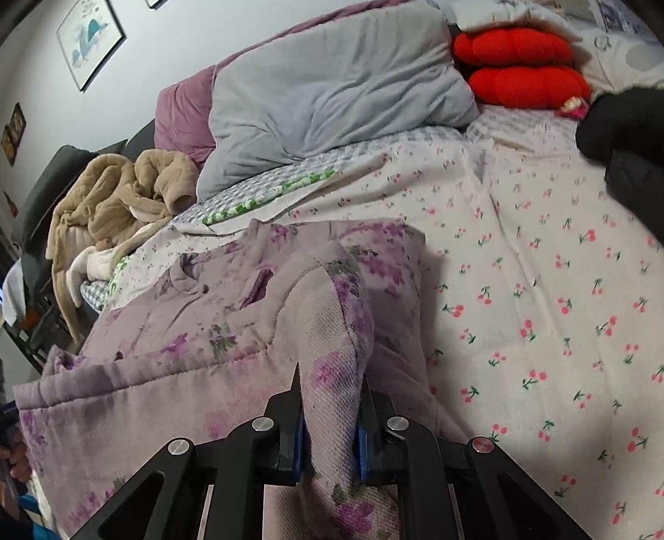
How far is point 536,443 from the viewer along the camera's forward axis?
0.326 feet

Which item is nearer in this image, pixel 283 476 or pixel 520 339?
pixel 283 476

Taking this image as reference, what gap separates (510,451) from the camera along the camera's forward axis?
106mm

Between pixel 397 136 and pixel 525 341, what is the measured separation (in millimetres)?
491

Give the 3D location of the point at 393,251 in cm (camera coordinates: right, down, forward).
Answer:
(4.8, -1.5, 21.2)

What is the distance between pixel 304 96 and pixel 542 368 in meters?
0.742

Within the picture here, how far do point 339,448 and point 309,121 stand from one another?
682 mm

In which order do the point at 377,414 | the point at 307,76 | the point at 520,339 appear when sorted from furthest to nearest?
the point at 307,76 > the point at 520,339 > the point at 377,414

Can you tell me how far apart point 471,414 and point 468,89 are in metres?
0.692

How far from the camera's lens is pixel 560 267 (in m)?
0.164

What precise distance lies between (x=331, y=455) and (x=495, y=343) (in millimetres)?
150

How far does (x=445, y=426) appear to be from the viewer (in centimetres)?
12.3

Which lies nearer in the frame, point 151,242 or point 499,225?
point 499,225

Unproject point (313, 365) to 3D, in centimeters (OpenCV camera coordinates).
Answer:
(-0.6, 3.2, 9.0)

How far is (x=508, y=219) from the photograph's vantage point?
23.6cm

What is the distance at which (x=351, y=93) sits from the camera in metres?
0.586

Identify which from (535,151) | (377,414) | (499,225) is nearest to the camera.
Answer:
(377,414)

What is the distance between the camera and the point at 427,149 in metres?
0.367

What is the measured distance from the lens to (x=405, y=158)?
0.362 meters

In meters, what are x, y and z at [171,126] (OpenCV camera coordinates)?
(-0.627, -0.588, 0.866)

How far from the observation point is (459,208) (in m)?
0.289

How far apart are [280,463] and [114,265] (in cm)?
92.9

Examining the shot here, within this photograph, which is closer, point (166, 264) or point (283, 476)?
point (283, 476)
